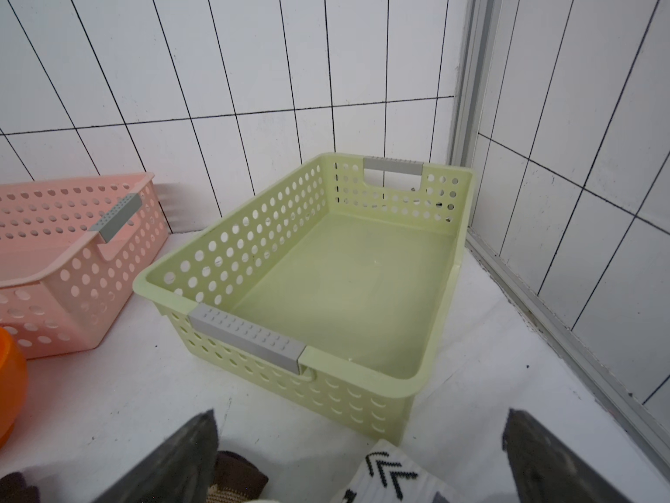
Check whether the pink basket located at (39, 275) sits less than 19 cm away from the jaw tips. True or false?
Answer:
False
